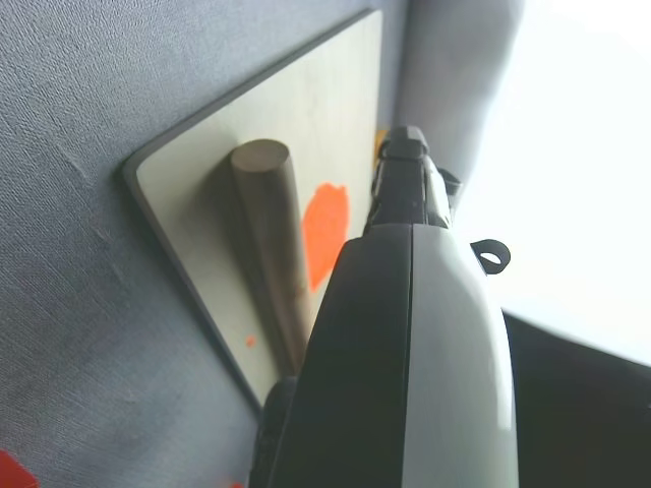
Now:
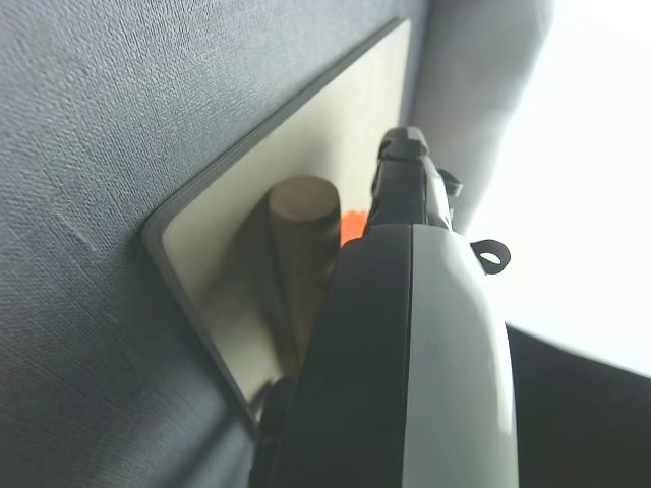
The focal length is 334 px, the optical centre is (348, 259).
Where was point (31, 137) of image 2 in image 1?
[39, 89]
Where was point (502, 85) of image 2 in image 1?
[481, 71]
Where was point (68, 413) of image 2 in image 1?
[66, 301]
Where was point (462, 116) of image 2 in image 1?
[443, 101]
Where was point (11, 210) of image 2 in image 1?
[26, 138]
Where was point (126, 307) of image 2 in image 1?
[111, 228]
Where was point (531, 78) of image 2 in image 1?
[508, 64]
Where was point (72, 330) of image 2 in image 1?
[69, 236]
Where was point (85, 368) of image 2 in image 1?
[79, 269]
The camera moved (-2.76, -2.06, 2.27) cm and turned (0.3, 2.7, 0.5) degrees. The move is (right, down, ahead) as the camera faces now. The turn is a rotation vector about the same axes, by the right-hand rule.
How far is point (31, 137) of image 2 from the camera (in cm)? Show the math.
Same point in image 1: (39, 89)
Lens distortion: too large to triangulate
Estimated depth ~ 5.3 cm
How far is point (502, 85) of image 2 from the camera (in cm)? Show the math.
Same point in image 1: (481, 71)
Lens distortion: small
Without the rotation = (481, 71) rotated by (-0.3, -2.7, -0.5) degrees = (461, 75)
Disparity in x = 461 - 502 = -41 px
Pixels from centre = 461 - 348 = 113 px
Depth = (focal length * move right - pixels from centre * move ahead) / disparity = (334 * (-2.76) - 113 * 2.27) / (-41) = (-921.84 - 256.51) / (-41) = -1178.35 / (-41) = 28.7 cm
